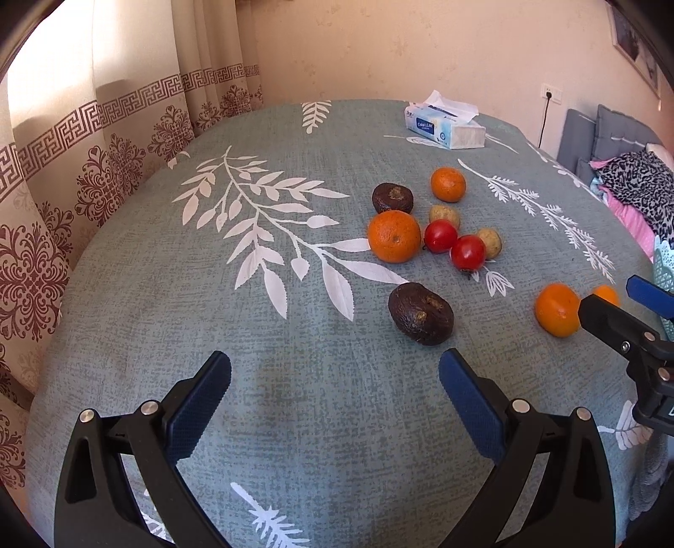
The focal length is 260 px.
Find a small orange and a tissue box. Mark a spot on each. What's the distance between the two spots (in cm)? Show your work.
Small orange: pixel (394, 232), depth ≈ 17.4 cm
Tissue box: pixel (426, 120), depth ≈ 35.7 cm
Difference across the image ≈ 25.9 cm
Depth difference = 35.7 - 17.4 = 18.3 cm
Straight-line distance = √(difference across the image² + depth difference²) = √(25.9² + 18.3²) = 31.7 cm
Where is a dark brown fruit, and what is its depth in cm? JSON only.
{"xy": [420, 312], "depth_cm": 13.0}
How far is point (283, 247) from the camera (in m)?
0.209
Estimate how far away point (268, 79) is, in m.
0.874
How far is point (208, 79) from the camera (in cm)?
46.4
